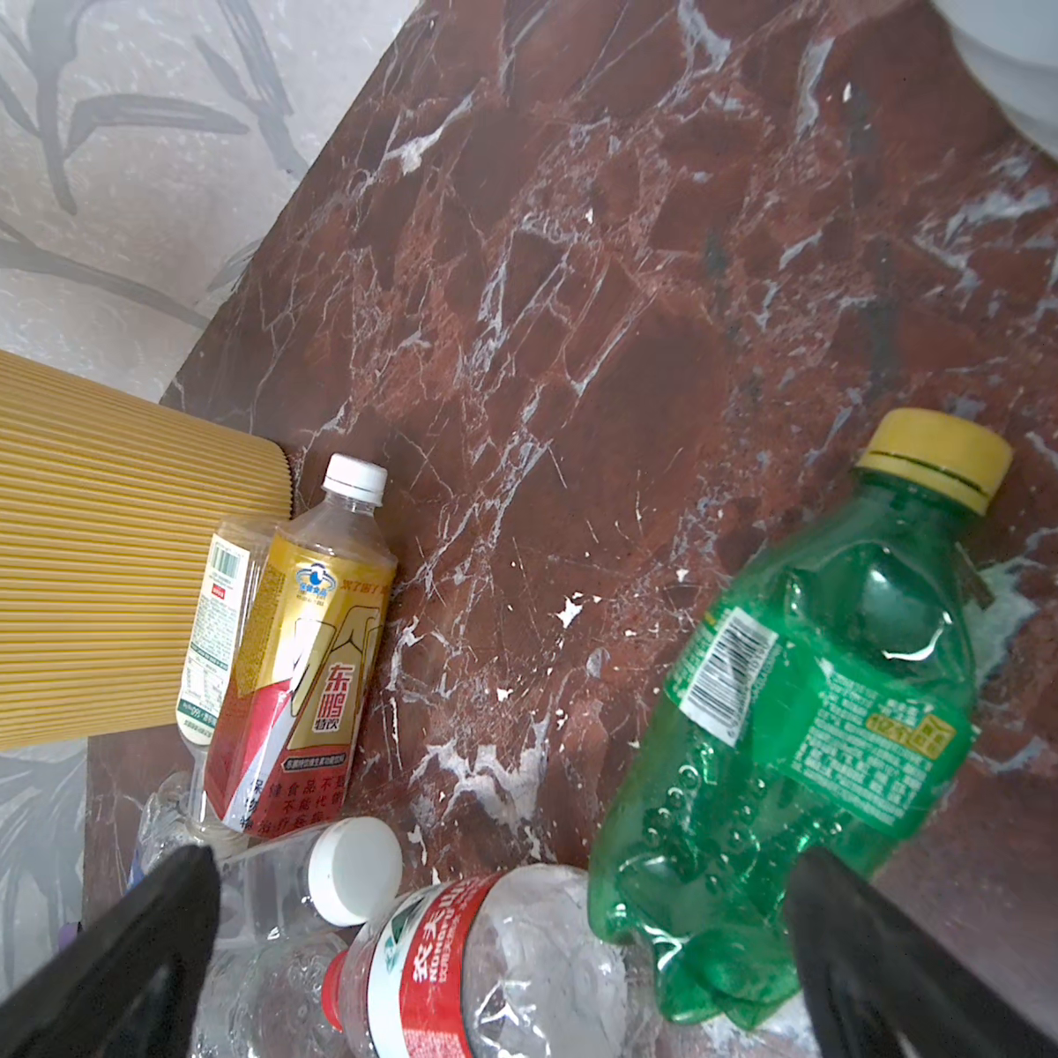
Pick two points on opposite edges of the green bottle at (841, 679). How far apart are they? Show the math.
Real size ≈ 14.8 cm
Edge pixels: (654, 957), (1003, 439)
Apparent size = sqrt((1003 - 654)^2 + (957 - 439)^2) = 625 px
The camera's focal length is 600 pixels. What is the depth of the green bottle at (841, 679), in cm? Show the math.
Distance = focal length * real size / apparent size = 600 * 14.8 / 625 = 14.2 cm
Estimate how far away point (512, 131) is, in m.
0.311
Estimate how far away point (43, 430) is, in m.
0.313
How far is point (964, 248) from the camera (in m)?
0.170
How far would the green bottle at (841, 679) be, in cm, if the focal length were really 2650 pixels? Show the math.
Distance = focal length * real size / apparent size = 2650 * 14.8 / 625 = 62.8 cm
